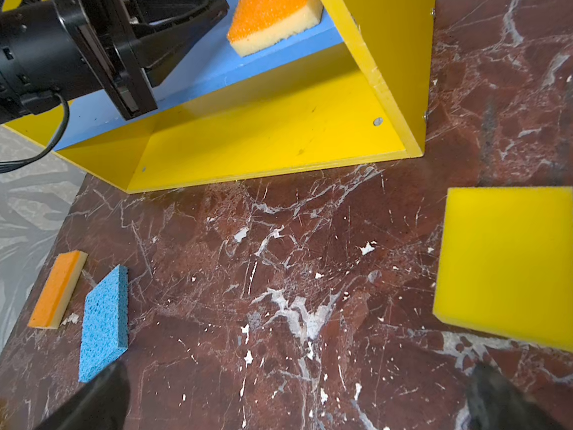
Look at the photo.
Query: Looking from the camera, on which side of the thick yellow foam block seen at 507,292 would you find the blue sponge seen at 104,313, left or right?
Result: Left
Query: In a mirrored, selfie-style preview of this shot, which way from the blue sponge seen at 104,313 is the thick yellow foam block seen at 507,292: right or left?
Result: Left
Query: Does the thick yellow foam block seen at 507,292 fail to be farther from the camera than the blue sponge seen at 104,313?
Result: Yes
